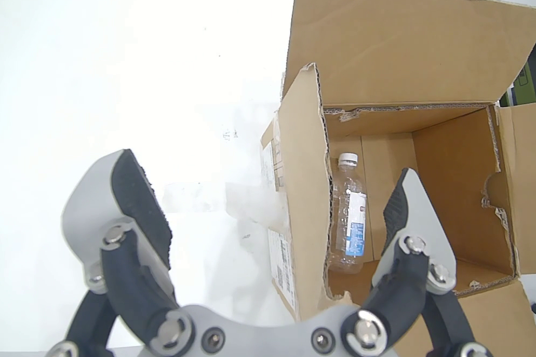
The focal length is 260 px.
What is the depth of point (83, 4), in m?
0.406
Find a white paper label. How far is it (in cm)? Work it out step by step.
Position in the image: (358, 200)
Opposite edges: (354, 256), (357, 193)
Size in the image = √((357 − 354)² + (256 − 193)²) = 63 px
True size ≈ 9.3 cm
Distance = focal length × true size / size in the image = 260 × 9.3 / 63 = 38.4 cm
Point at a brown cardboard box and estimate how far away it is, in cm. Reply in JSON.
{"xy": [416, 69], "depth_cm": 28.3}
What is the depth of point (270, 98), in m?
0.449
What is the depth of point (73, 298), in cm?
35.5
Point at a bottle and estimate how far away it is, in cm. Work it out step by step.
Position in the image: (346, 257)
Opposite edges: (345, 272), (352, 153)
Size in the image = √((352 − 345)² + (272 − 153)²) = 119 px
True size ≈ 18.5 cm
Distance = focal length × true size / size in the image = 260 × 18.5 / 119 = 40.4 cm
